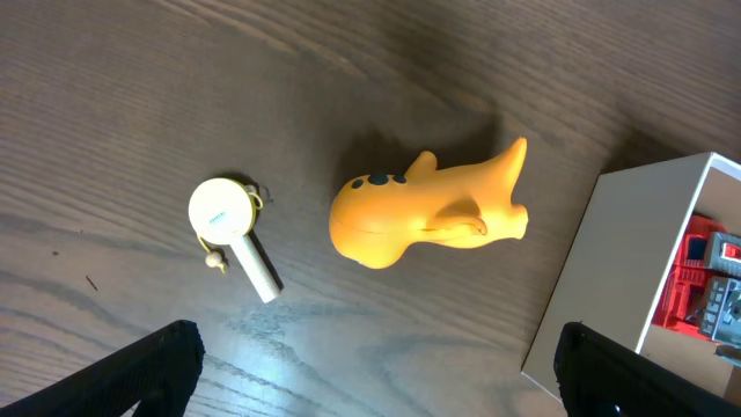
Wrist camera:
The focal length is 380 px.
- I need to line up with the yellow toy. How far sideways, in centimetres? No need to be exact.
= 5 to the right
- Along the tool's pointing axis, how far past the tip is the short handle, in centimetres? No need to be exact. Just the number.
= 17
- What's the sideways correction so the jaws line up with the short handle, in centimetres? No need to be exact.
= 10 to the left
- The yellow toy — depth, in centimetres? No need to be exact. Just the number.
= 25
